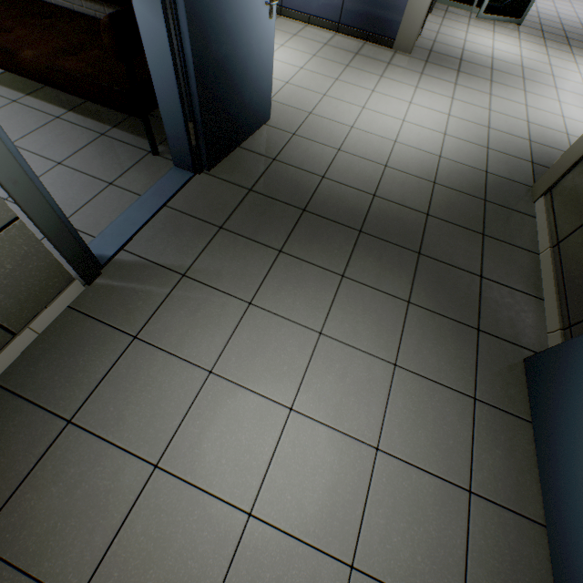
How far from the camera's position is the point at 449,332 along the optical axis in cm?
199

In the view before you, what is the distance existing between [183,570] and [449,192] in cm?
331

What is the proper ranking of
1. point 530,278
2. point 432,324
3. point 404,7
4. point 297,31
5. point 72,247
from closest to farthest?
point 72,247, point 432,324, point 530,278, point 404,7, point 297,31

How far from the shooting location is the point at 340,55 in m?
4.26

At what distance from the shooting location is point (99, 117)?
9.24 ft

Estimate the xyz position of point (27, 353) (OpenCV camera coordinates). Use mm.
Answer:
(-1454, 344, 1607)

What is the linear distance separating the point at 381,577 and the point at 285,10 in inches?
268

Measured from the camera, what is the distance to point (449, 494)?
148 centimetres

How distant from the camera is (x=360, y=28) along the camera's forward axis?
4.57 meters

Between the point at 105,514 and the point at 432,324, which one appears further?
the point at 432,324

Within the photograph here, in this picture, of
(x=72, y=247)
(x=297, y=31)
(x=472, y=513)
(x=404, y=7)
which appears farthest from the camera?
(x=297, y=31)

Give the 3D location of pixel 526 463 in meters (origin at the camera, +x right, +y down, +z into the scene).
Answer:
(1.29, 0.94, 1.60)

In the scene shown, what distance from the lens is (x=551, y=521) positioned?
141cm

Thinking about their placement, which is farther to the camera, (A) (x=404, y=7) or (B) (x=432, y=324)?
(A) (x=404, y=7)

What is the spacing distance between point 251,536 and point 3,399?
1409 millimetres

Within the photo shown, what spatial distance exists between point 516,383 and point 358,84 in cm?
389

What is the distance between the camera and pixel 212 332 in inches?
70.6

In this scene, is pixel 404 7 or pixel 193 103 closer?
pixel 193 103

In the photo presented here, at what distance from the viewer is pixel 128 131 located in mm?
2748

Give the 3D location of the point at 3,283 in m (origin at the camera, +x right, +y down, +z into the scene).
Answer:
(-1.38, -0.04, 1.40)

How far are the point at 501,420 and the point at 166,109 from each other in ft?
9.86

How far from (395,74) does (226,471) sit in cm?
511

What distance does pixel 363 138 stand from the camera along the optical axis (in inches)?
124
